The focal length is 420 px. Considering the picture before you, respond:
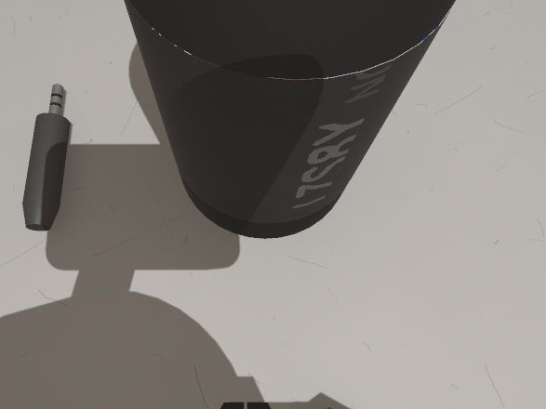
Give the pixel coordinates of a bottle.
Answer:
(279, 83)

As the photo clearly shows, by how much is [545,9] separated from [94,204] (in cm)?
18.7

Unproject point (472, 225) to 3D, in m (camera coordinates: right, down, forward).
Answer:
(0.063, 0.007, 0.136)

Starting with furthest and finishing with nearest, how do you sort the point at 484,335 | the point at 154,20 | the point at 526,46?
the point at 526,46
the point at 484,335
the point at 154,20

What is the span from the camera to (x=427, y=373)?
119 millimetres

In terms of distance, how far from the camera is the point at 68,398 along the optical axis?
0.358 feet

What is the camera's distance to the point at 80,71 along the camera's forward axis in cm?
14.6

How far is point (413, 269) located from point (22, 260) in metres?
0.117

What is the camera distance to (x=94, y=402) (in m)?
0.109

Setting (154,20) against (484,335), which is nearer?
(154,20)

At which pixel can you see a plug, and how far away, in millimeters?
(46, 165), 122 millimeters

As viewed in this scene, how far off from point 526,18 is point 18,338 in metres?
0.211

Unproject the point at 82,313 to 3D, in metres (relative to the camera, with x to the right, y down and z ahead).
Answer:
(-0.055, 0.031, 0.117)

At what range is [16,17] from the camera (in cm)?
15.3

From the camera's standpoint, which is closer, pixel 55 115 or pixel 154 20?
pixel 154 20

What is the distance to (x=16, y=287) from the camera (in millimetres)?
118

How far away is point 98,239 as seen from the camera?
125 millimetres

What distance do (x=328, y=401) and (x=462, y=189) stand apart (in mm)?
79

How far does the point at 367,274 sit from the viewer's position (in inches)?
5.02
